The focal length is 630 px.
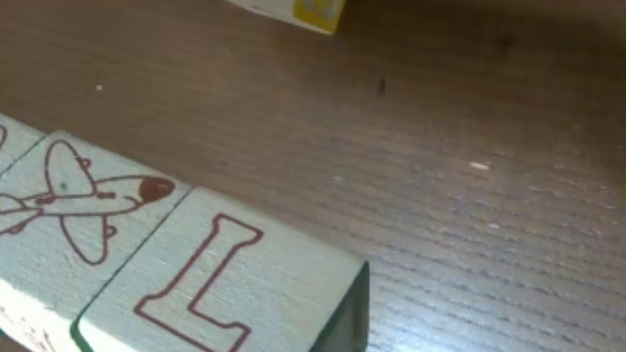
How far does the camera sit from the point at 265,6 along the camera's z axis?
177mm

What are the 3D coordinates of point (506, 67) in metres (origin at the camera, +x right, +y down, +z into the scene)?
(0.054, -0.030, 0.178)

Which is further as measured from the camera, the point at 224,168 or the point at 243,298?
the point at 224,168

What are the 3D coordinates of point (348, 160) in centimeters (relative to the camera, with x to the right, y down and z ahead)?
(1.1, -0.5, 19.9)

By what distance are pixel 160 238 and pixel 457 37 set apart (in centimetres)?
12.2

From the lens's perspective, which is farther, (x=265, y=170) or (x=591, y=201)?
(x=265, y=170)

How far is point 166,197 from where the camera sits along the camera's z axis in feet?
0.32

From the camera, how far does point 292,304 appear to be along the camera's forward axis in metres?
0.08

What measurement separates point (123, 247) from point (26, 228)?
0.054 feet

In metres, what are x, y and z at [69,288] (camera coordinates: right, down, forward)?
(-0.034, 0.016, 0.088)

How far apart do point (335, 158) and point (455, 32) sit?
5.2 centimetres

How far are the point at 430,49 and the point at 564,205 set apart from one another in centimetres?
5.9

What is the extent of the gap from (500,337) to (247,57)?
120mm

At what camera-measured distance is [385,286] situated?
194mm

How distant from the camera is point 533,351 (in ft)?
0.57

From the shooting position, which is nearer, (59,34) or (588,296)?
(588,296)

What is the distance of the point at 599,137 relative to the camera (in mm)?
168

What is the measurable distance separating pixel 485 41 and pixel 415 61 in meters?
0.02

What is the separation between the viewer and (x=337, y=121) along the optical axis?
0.20 meters

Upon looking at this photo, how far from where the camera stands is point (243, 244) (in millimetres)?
91

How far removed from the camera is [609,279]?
0.547ft

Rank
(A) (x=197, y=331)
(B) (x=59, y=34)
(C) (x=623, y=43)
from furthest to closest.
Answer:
(B) (x=59, y=34), (C) (x=623, y=43), (A) (x=197, y=331)

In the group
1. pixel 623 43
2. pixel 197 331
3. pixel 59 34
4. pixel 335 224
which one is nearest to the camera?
pixel 197 331
